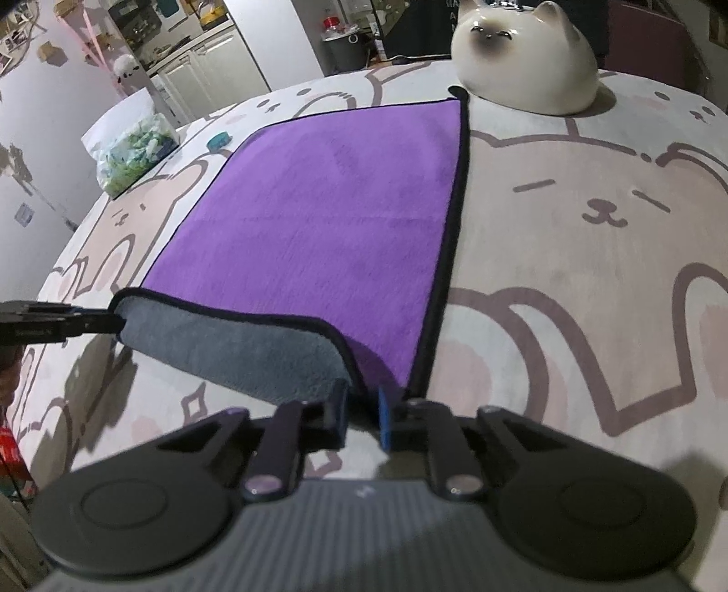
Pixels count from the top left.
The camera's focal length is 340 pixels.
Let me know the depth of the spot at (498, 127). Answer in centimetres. 26.8 centimetres
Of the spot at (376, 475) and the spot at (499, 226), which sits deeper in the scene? the spot at (499, 226)
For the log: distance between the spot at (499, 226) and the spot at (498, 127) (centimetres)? 13.4 centimetres
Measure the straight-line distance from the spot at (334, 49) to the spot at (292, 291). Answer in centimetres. 213.6 centimetres
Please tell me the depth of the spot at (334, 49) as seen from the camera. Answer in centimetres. 163.8 centimetres
